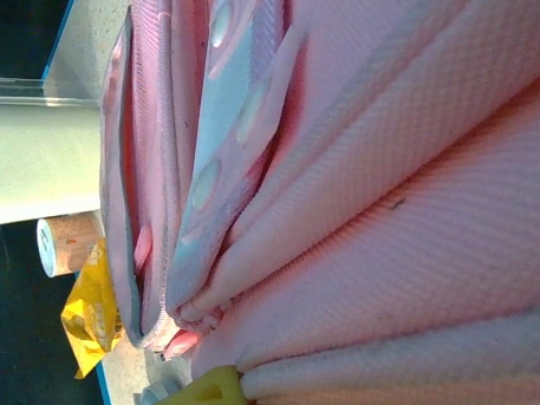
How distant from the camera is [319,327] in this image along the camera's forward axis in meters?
0.075

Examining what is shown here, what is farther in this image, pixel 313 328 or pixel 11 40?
pixel 11 40

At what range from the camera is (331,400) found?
67mm

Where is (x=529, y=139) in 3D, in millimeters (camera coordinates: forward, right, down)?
(59, 32, -8)

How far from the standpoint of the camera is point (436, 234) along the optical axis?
6.4 cm

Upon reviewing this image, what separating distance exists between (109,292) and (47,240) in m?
0.113

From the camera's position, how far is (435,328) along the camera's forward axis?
0.061 m

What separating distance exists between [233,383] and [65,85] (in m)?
0.650

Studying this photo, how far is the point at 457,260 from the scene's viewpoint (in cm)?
6.1

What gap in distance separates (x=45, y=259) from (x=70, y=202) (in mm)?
115

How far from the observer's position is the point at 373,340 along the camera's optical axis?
0.220 ft

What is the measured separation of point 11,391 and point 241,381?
702mm

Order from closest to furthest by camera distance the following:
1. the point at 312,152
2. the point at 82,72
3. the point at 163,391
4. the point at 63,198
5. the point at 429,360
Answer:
the point at 429,360 → the point at 312,152 → the point at 163,391 → the point at 63,198 → the point at 82,72

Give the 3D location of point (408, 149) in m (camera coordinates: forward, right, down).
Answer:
(0.068, 0.020, -0.008)

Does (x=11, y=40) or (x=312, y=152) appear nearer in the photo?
(x=312, y=152)

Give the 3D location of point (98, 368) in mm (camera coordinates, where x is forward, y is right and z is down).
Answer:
(687, -264, 257)

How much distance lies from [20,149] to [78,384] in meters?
0.402

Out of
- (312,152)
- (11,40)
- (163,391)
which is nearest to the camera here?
(312,152)

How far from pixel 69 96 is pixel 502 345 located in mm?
669

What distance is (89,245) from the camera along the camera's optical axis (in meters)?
0.564

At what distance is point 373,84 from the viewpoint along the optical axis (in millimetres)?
68

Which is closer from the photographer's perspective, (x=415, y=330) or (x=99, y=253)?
(x=415, y=330)

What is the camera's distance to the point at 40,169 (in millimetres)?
483
